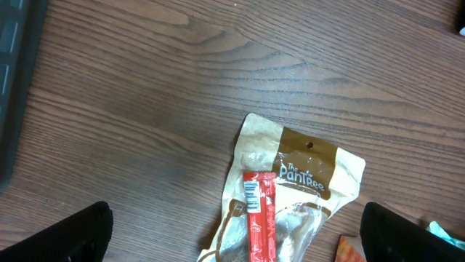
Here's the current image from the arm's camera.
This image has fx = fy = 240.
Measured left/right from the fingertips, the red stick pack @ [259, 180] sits 3 cm to the right.
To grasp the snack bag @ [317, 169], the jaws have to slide right.
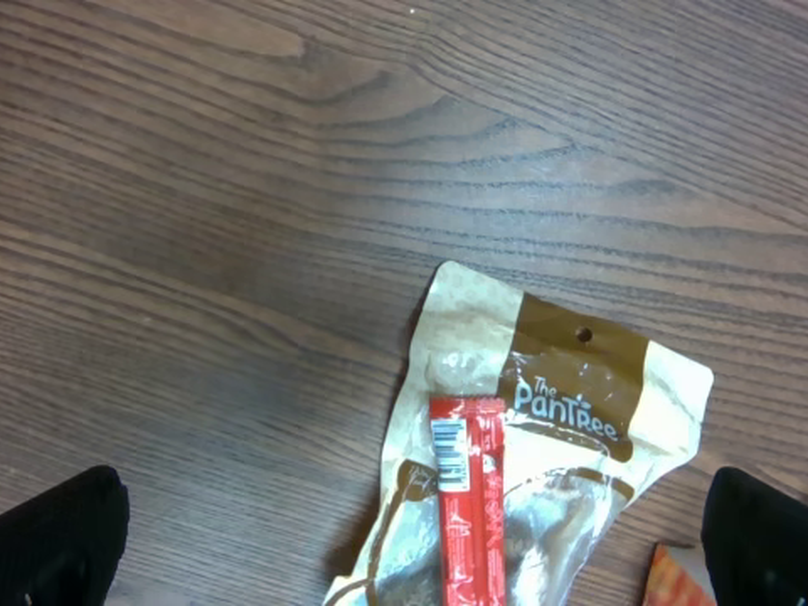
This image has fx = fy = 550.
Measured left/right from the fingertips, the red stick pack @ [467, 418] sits 3 cm to the right.
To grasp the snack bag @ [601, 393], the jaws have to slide right.
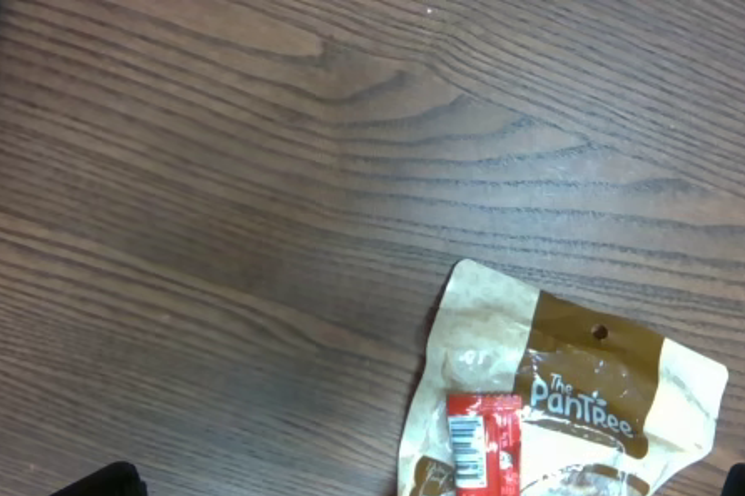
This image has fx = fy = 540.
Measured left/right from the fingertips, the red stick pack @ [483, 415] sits 3 cm to the right.
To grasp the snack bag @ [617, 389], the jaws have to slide right.
